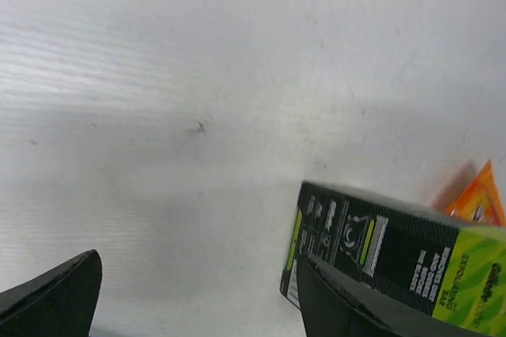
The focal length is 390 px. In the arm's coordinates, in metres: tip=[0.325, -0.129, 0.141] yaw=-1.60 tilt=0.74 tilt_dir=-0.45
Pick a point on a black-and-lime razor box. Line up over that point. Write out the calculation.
Black-and-lime razor box: at (462, 273)
Spot straight below the gripper: (143, 199)
Gap right in the picture ≈ 0.122 m
Gap up in the picture ≈ -0.016 m
Picture right, in the arm's axes = (cos(yaw), sin(yaw)) = (cos(-1.60), sin(-1.60)) = (-0.029, -1.000)
Picture up, in the arm's axes = (-sin(yaw), cos(yaw)) = (1.000, -0.029)
Move = gap right × picture right + gap up × picture up = 0.122 × (-0.029, -1.000) + (-0.016) × (1.000, -0.029) = (-0.020, -0.122) m
New position = tip + move = (0.325, -0.129) + (-0.020, -0.122) = (0.305, -0.251) m
Length of the move = √((-0.020)² + (-0.122)²) = 0.124 m
Lined up before moving (within 0.02 m)? 0.124 ≥ 0.02, so no
